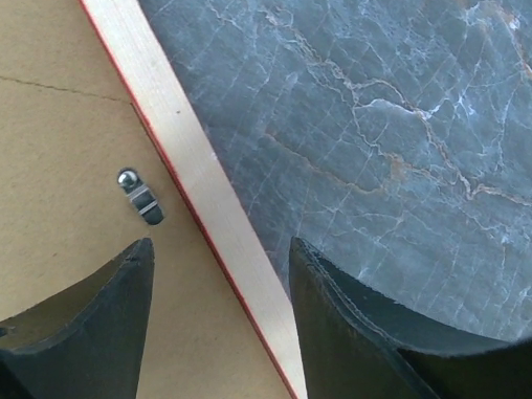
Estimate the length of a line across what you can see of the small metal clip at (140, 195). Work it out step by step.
Real size ≈ 2.3 cm
Edges: (121, 170), (160, 222)
Apparent size = √((160 - 121)² + (222 - 170)²) = 65 px
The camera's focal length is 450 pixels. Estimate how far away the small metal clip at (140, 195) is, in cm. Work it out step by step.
Depth = focal length · real size / apparent size = 450 · 2.3 / 65 = 15.9 cm
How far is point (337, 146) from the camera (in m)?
0.193
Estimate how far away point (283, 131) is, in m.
0.184
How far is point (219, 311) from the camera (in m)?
0.177
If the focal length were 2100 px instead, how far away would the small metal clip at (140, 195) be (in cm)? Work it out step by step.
Depth = focal length · real size / apparent size = 2100 · 2.3 / 65 = 74.3 cm
